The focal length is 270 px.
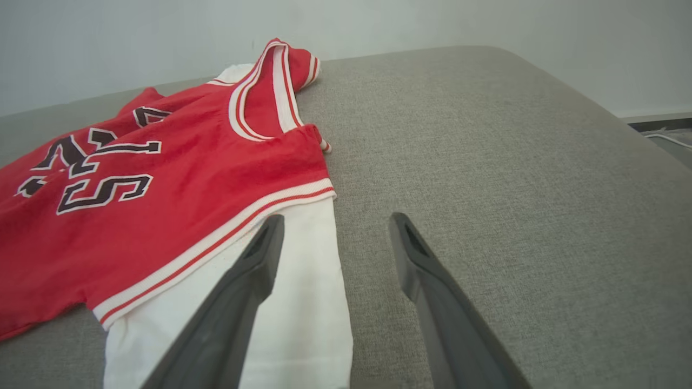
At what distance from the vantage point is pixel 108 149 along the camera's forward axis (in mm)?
201

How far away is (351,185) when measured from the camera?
0.651 feet

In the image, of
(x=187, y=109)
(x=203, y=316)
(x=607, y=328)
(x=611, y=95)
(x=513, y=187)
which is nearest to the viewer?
(x=203, y=316)

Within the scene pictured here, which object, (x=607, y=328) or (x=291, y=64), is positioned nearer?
(x=607, y=328)

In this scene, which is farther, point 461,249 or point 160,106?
point 160,106

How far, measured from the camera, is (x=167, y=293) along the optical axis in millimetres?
155

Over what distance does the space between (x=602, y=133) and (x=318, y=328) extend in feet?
0.952

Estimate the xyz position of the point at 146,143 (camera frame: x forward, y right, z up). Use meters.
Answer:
(0.216, -0.165, 0.042)

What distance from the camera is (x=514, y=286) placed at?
142 millimetres

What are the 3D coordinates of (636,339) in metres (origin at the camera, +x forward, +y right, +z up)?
(0.122, 0.144, -0.072)

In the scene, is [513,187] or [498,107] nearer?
[513,187]

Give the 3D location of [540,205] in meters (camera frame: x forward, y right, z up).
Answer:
(0.177, 0.131, -0.008)

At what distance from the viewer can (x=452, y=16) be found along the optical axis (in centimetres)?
51.4

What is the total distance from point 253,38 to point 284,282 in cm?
52.5

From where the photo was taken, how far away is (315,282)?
0.154m

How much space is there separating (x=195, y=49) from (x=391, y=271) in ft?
1.926

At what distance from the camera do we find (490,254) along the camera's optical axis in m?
0.156

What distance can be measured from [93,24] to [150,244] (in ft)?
1.864

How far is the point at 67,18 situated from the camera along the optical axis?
1.481ft

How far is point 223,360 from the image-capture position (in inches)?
2.37

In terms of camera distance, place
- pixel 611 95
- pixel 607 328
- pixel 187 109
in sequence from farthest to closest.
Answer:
pixel 611 95 → pixel 187 109 → pixel 607 328

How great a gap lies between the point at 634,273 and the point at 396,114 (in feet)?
0.668

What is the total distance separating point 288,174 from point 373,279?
96mm
